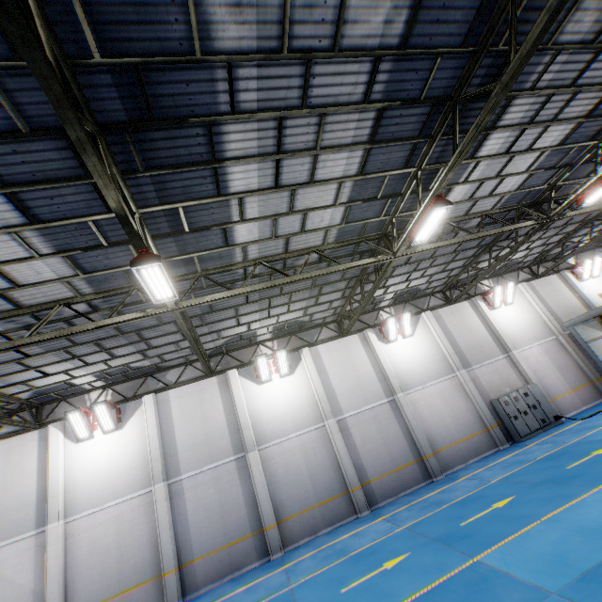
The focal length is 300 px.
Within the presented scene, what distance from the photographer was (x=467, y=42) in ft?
20.0

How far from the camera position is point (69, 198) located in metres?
6.07

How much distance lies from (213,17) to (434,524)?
43.9 feet

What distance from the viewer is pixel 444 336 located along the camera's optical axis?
17.8 meters

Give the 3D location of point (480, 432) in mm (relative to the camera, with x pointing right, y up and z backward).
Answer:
(9311, -6818, -15641)

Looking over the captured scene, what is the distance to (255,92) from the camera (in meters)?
5.55

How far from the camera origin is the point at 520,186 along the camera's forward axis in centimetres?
1164

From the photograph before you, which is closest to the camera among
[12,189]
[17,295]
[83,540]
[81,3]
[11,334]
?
[81,3]

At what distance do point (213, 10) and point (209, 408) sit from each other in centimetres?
1432

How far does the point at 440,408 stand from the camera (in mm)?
15984

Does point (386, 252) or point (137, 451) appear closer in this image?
point (386, 252)

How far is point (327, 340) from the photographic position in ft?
56.1

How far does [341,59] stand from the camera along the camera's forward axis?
556 cm

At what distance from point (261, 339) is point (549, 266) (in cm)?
2155

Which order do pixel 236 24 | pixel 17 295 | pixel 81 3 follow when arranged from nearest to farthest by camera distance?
pixel 81 3
pixel 236 24
pixel 17 295

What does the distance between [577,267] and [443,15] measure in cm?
2433

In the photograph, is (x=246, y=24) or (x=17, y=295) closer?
(x=246, y=24)

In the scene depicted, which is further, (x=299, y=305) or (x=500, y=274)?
(x=500, y=274)

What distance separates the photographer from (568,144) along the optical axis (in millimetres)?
10281

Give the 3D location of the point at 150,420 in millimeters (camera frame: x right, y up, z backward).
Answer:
(-6963, -5531, -13883)

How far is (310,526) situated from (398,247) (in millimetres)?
12114

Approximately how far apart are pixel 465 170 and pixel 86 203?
10.6 meters

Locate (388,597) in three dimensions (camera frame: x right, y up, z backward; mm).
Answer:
(1890, -6447, -6539)
